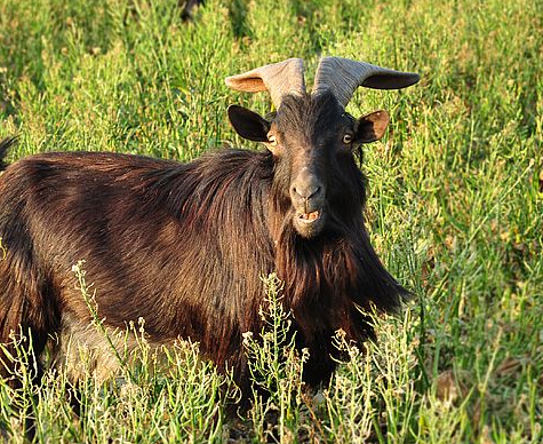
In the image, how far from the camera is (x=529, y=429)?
3.59 m

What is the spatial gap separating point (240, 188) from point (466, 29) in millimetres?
4082

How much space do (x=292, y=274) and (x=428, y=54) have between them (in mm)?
3261

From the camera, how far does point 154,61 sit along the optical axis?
623 cm

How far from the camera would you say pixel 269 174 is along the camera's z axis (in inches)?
129

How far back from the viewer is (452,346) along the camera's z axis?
12.6ft

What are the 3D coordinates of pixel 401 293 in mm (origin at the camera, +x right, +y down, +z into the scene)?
(517, 285, 3469)

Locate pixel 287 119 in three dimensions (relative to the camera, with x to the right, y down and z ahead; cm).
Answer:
(6, -37, 312)

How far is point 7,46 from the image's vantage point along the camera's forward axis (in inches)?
275

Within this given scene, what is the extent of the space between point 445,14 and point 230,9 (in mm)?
2648

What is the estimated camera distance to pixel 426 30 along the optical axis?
6247 mm

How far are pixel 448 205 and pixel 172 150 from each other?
1519 millimetres

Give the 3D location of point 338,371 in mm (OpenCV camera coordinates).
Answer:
(260, 577, 3348)

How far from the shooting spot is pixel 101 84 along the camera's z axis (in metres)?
5.01

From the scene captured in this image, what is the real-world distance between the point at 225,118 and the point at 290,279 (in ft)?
6.99

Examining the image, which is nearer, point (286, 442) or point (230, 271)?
point (286, 442)

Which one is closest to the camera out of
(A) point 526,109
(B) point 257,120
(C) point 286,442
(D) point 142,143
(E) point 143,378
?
(C) point 286,442

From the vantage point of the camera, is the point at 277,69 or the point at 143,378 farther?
the point at 277,69

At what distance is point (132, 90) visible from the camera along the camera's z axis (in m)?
5.60

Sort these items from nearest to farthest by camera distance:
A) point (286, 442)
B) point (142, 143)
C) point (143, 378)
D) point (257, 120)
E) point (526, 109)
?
point (286, 442), point (143, 378), point (257, 120), point (142, 143), point (526, 109)

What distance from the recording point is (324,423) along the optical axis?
3380mm

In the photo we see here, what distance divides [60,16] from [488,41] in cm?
406
